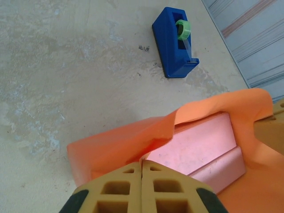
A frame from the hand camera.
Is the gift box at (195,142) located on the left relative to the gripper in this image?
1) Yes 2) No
2
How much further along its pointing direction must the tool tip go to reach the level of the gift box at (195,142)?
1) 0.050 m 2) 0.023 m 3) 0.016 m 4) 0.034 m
1
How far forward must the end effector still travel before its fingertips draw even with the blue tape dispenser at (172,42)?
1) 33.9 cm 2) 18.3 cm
1
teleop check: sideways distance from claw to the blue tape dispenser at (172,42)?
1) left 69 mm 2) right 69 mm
2
